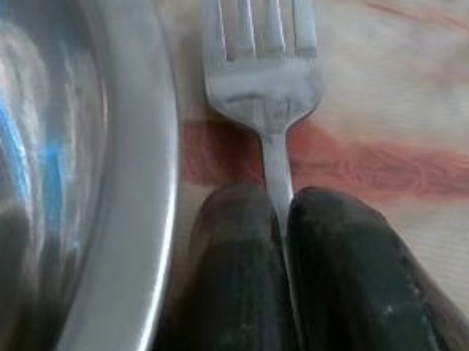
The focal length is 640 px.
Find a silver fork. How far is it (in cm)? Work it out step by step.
Pixel: (263, 84)
Endpoints: (205, 71), (316, 63)
Size in pixels = √((316 - 205)² + (71 - 63)²) = 111 px
Actual size ≈ 2.3 cm
Distance = focal length · actual size / size in pixels = 640 · 2.3 / 111 = 13.3 cm
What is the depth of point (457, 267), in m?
0.108
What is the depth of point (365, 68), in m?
0.135
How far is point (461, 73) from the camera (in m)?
0.135
